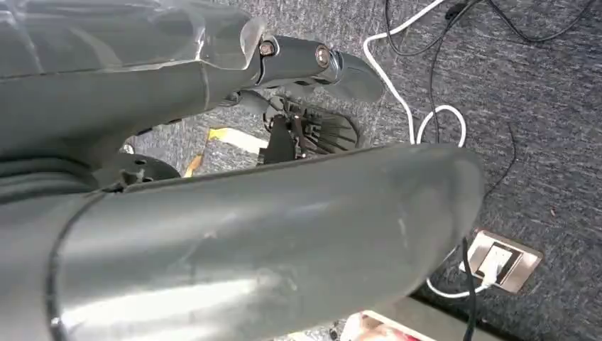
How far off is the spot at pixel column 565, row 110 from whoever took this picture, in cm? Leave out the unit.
51.9
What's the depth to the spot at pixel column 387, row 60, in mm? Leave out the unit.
615
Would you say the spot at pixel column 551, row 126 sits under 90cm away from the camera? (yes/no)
yes
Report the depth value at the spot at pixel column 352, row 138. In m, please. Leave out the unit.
0.697
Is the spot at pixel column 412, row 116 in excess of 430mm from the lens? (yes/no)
yes
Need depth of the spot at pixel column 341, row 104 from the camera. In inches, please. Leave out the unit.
27.3
